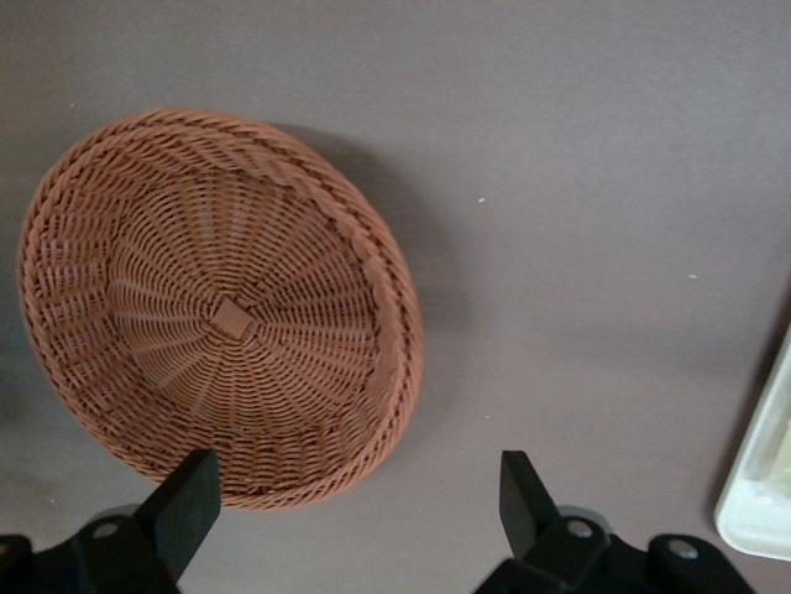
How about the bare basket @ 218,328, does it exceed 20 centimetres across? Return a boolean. True
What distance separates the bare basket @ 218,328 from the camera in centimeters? In camera coordinates, the bare basket @ 218,328 has a depth of 36.8 centimetres.
